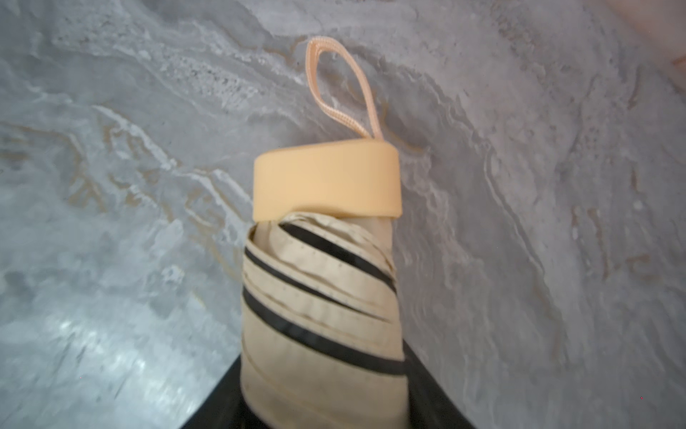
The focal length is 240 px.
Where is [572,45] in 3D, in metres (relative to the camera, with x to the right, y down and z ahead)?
(0.131, -0.083, 0.128)

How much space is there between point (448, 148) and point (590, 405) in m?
0.140

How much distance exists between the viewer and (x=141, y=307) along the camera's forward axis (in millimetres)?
102

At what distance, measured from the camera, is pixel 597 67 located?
129 millimetres

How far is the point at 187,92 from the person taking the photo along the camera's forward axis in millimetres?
108

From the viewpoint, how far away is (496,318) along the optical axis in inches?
4.62

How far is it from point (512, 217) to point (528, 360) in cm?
6.6

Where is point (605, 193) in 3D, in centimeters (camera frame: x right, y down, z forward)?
(14.6, -0.9, 12.6)

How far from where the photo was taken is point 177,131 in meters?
0.107

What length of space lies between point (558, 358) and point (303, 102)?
6.80 inches

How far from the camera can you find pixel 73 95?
0.103 meters

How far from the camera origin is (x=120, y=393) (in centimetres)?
10.0

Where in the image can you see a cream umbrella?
(322,297)

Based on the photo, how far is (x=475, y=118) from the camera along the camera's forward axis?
0.121 m

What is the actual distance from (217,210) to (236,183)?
1.4 cm
